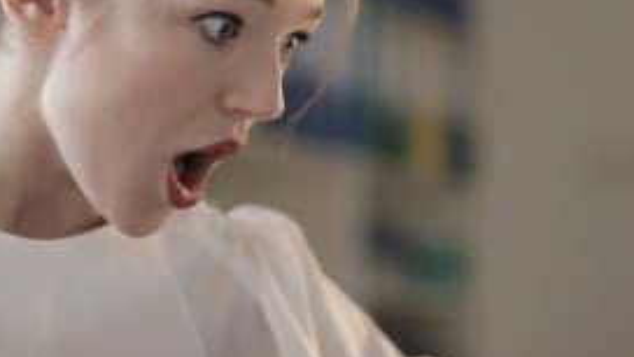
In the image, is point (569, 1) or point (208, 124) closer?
point (208, 124)

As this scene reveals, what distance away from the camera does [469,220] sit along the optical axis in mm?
5194

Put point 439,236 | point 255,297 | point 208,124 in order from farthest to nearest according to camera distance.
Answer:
point 439,236 → point 255,297 → point 208,124

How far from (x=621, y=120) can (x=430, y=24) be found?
76 centimetres

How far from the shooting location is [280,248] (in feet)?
4.98

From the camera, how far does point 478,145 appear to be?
17.5ft

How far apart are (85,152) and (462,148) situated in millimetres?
3872

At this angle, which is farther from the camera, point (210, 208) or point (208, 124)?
point (210, 208)

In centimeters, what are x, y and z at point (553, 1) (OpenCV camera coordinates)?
(68, -51, 540)

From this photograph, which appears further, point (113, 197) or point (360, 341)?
point (360, 341)

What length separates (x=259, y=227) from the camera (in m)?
1.52

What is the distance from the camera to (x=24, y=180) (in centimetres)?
130

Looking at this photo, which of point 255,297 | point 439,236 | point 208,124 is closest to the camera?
point 208,124

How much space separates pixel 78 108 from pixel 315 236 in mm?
3052

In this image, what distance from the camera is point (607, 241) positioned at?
17.4 ft

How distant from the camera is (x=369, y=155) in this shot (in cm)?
442

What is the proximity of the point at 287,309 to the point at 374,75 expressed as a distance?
118 inches

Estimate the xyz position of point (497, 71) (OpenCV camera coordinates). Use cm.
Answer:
(52, -31, 539)

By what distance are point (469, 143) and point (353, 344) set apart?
12.0 ft

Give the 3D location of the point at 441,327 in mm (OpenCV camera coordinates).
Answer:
(335, 401, 5070)

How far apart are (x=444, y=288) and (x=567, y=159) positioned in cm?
61

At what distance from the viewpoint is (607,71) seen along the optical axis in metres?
5.32

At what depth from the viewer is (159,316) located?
4.53ft
